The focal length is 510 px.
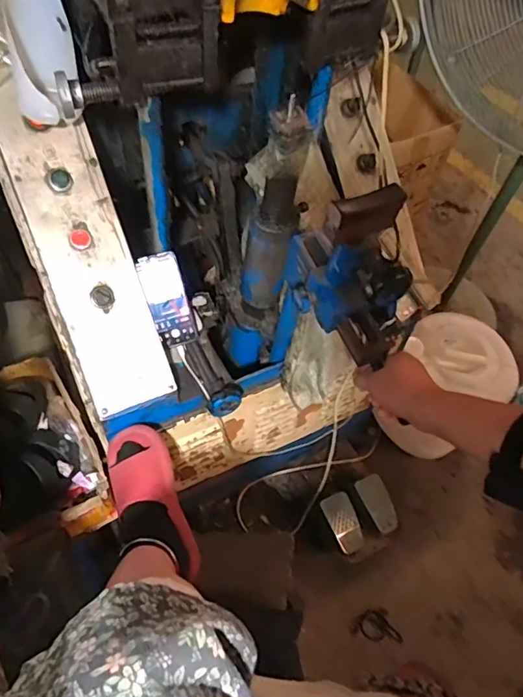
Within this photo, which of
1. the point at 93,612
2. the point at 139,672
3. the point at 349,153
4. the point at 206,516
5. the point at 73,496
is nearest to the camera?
the point at 139,672

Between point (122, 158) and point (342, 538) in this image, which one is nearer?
point (122, 158)

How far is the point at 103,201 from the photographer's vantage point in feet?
2.572

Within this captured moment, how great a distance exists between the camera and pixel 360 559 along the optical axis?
50.97 inches

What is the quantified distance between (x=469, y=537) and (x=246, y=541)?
69.8cm

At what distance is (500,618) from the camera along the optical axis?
4.261 ft

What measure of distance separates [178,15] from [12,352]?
0.981 m

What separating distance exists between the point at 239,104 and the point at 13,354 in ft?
2.714

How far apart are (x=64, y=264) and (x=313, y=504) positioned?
2.973 feet

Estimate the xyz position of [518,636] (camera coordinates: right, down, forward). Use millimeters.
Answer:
(642, 721, 1279)

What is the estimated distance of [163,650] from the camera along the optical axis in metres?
0.372

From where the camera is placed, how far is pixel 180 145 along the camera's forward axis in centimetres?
97.5

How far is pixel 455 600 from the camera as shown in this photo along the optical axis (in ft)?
4.262

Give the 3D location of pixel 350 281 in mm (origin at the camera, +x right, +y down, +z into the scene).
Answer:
(107, -81, 614)

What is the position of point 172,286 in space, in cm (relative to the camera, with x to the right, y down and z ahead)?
(-15.2, -10.6, 87.4)

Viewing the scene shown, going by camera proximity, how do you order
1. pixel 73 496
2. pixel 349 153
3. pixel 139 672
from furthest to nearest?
pixel 73 496
pixel 349 153
pixel 139 672

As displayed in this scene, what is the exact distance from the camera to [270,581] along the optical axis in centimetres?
108.9

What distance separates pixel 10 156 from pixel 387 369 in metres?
0.608

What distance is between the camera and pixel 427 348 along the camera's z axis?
1.361 meters

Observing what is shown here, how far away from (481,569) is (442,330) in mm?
648

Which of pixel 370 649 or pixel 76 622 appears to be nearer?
pixel 76 622

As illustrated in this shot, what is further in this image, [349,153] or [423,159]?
[423,159]

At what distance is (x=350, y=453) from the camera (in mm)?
1434
